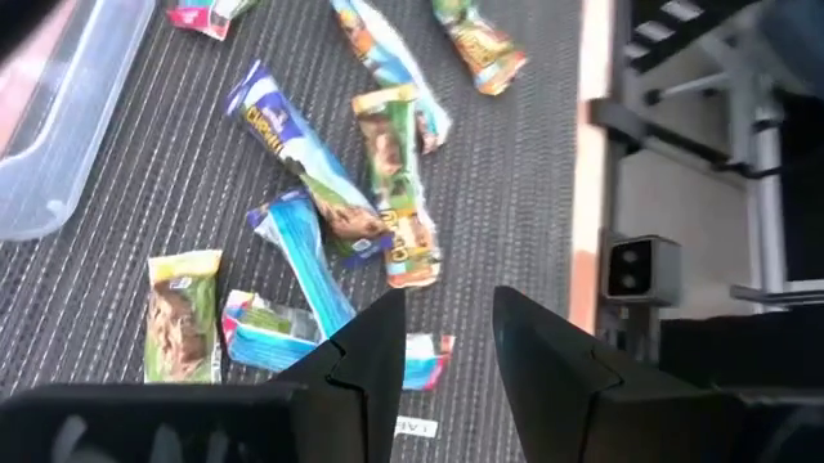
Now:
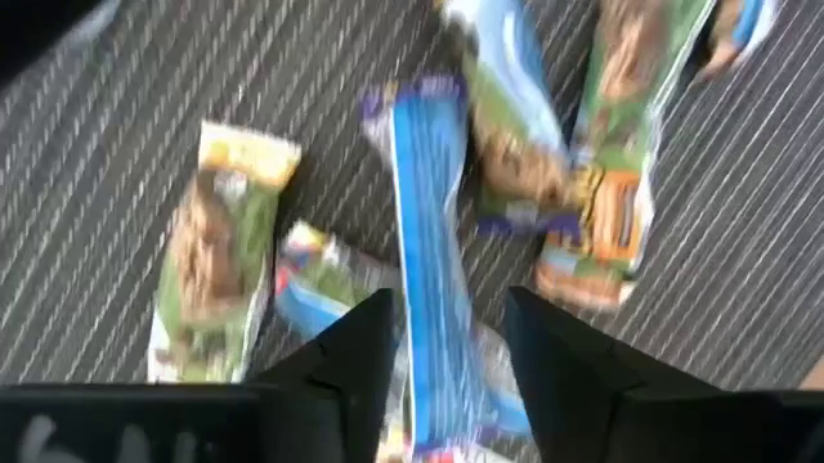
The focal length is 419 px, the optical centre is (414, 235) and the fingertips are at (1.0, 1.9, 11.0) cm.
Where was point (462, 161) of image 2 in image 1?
[318, 228]
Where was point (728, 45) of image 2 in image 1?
[429, 136]
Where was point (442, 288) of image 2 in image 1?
[336, 309]
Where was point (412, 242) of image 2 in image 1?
[308, 284]
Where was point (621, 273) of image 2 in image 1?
[430, 260]
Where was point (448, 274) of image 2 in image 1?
[337, 299]
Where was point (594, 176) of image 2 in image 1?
[393, 215]
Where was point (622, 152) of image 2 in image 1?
[402, 198]
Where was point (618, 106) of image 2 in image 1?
[391, 177]
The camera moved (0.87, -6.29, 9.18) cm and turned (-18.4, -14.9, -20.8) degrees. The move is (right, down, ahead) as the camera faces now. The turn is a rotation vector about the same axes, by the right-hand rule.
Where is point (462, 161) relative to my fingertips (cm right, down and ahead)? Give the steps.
Same point in image 1: (318, 228)
Lens distortion: small
Corrected for the turn = (318, 228) rotated by (18.4, 14.9, 20.8) degrees = (459, 76)
Parallax in y = 76 - 161 = -85 px
Pixels from centre = 76 - 235 = -159 px
Depth = (focal length * move down - pixels from centre * move ahead) / parallax = (419 * (-6.29) - (-159) * 9.18) / (-85) = (-2635.51 - (-1459.62)) / (-85) = -1175.89 / (-85) = 13.8 cm
Right of the camera = (x - centre x) * depth / focal length = (462 - 414) * 13.8 / 419 = 1.6 cm
Down from the camera = (y - centre y) * depth / focal length = (161 - 235) * 13.8 / 419 = -2.4 cm
From the fingertips = (right, down, depth) - fingertips = (1.6, -2.4, 13.8) - (1.0, 1.9, 11.0) = (0.6, -4.3, 2.8) cm
Would the fingertips close on that exact spot? no
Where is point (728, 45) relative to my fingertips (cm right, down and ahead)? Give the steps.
Same point in image 1: (429, 136)
Lens distortion: small
Corrected for the turn = (429, 136) rotated by (18.4, 14.9, 20.8) degrees = (621, 5)
Parallax in x = 621 - 728 = -107 px
Pixels from centre = 621 - 414 = 207 px
Depth = (focal length * move right - pixels from centre * move ahead) / parallax = (419 * 0.87 - 207 * 9.18) / (-107) = (364.53 - 1900.26) / (-107) = -1535.73 / (-107) = 14.4 cm
Right of the camera = (x - centre x) * depth / focal length = (728 - 414) * 14.4 / 419 = 10.8 cm
Down from the camera = (y - centre y) * depth / focal length = (45 - 235) * 14.4 / 419 = -6.5 cm
From the fingertips = (right, down, depth) - fingertips = (10.8, -6.5, 14.4) - (1.0, 1.9, 11.0) = (9.8, -8.4, 3.4) cm
Would the fingertips close on that exact spot? no
